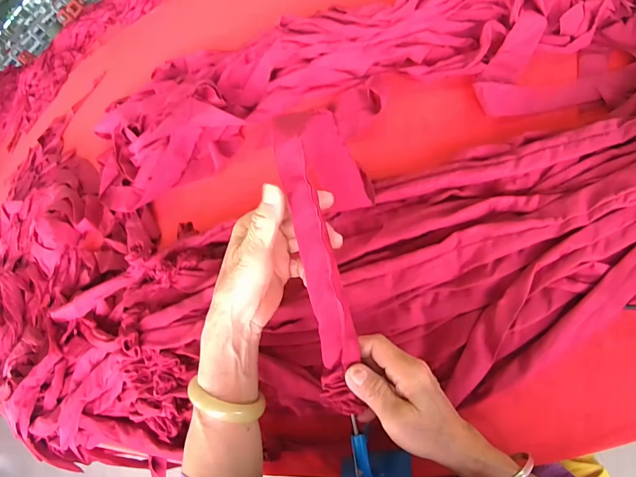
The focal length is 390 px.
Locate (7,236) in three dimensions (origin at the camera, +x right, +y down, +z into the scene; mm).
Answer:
(-892, -16, 871)

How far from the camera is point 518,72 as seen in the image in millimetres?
437

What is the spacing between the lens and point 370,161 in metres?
0.491

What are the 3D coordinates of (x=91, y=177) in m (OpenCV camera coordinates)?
(-0.501, -0.140, 0.761)

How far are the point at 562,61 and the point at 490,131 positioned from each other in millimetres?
163

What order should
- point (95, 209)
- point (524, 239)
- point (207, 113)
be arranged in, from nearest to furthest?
1. point (524, 239)
2. point (207, 113)
3. point (95, 209)

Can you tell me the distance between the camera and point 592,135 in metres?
0.322

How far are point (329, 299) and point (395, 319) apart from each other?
0.343 feet

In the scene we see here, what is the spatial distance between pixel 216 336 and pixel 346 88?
407 millimetres

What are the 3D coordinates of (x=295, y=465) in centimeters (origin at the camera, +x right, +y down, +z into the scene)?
(-2.3, 23.4, 35.8)

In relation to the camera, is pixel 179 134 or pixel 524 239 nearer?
pixel 524 239

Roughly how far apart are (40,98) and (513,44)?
1.955 metres

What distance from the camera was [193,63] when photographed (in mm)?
724

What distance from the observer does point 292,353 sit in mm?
379

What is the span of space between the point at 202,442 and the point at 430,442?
181mm

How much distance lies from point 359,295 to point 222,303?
0.435ft

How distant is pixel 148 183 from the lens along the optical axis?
0.602m

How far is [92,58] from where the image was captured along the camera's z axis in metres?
1.365

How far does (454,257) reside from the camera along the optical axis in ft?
1.134

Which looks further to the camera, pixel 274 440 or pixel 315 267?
pixel 274 440

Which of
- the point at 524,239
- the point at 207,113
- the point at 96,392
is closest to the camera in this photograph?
the point at 524,239

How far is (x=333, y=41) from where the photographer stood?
0.525 m

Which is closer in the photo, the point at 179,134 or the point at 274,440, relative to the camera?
the point at 274,440
